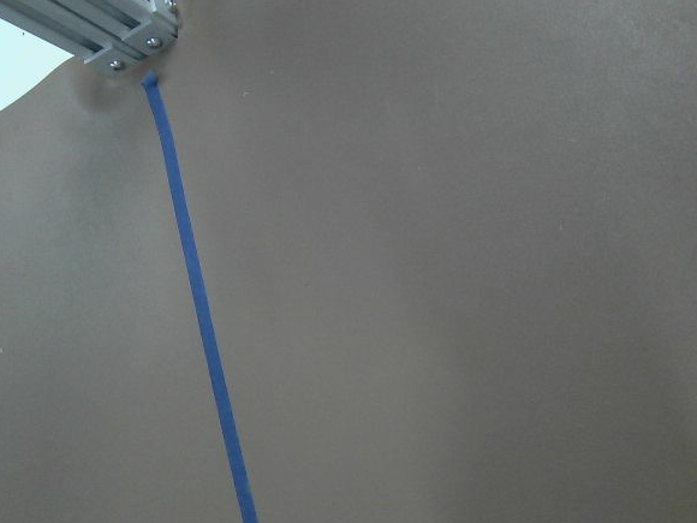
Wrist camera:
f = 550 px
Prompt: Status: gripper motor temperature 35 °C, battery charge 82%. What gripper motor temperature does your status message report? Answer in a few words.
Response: 35 °C

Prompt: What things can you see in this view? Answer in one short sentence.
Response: I see a plain grey surface, a long blue strip like tape, and a grooved metal piece with bolts in the corner.

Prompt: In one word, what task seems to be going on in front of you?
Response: Unclear

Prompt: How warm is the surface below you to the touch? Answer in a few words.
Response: Can't tell from a photo.

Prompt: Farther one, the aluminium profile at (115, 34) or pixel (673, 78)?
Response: The aluminium profile at (115, 34).

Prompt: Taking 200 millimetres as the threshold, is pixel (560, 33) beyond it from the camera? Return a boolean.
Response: True

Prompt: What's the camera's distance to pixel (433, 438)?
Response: 285 millimetres.

